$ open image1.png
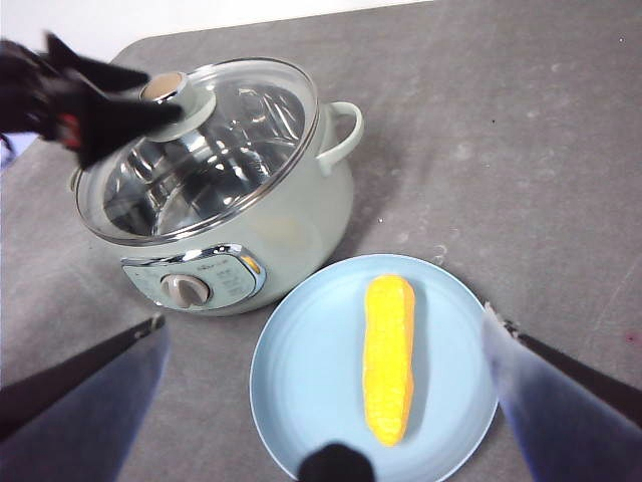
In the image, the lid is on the left.
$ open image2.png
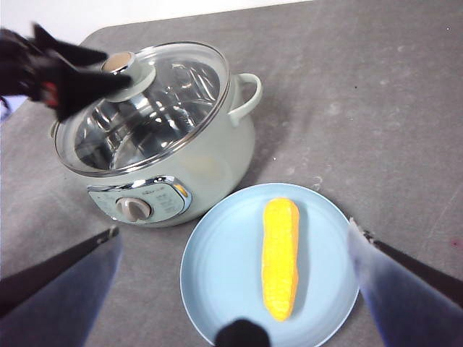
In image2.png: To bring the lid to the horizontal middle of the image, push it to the right.
